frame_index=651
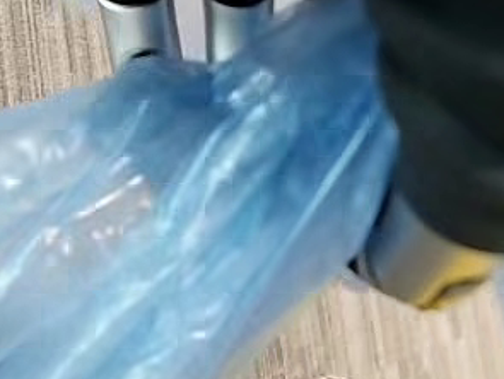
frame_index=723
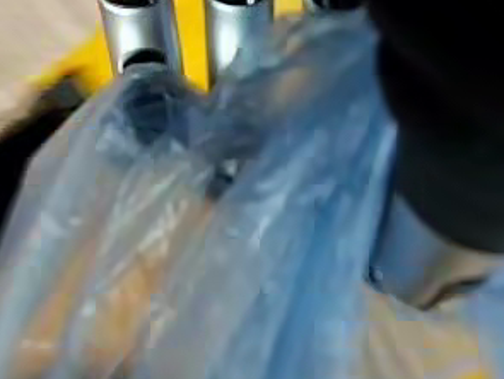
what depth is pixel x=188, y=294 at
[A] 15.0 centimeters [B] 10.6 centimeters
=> B
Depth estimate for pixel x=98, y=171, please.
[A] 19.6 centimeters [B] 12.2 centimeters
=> B
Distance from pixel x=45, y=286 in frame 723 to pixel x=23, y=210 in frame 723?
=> 1.9 centimeters.
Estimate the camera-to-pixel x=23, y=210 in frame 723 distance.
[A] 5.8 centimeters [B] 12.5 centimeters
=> B
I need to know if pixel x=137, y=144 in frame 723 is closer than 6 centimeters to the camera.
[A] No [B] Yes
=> A
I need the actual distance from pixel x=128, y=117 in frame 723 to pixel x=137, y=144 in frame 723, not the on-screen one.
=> 0.7 centimeters.
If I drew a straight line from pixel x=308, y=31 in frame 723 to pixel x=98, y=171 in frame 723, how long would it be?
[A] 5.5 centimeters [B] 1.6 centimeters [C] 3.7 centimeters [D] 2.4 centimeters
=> A
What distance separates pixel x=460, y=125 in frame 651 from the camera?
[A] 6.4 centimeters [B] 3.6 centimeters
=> A
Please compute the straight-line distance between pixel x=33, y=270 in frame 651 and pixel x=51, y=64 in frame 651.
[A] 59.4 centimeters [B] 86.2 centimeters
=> A
